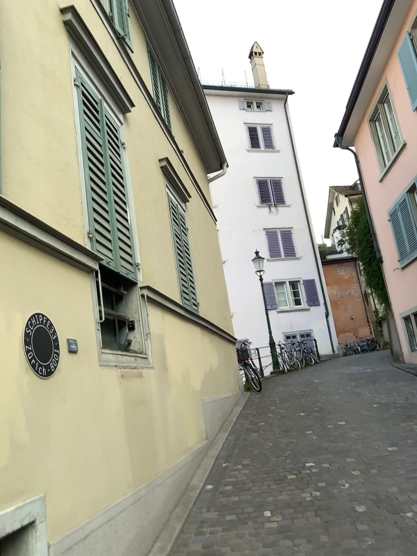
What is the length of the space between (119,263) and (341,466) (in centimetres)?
288

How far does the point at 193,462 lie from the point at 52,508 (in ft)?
9.05

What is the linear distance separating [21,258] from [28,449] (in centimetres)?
95

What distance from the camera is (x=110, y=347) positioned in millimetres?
3707

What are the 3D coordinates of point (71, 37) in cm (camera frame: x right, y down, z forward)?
(-110, -192, 372)

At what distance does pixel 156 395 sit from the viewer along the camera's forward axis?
13.6ft

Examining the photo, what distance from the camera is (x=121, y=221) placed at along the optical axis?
4262 millimetres

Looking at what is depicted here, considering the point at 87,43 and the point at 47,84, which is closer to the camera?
the point at 47,84

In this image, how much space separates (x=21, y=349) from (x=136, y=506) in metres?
1.52

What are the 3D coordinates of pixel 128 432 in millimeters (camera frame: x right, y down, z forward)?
(-580, 1113, 3326)

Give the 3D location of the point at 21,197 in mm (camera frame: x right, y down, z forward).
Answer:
(-1021, -429, 2533)

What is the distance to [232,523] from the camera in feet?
11.8

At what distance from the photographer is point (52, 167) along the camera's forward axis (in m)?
3.00

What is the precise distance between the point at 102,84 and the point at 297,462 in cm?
419

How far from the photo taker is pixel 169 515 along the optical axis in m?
3.71

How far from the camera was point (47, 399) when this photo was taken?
2398 millimetres

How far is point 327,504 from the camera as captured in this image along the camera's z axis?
372cm

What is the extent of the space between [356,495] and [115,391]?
2.19m

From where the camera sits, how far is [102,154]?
4012 millimetres
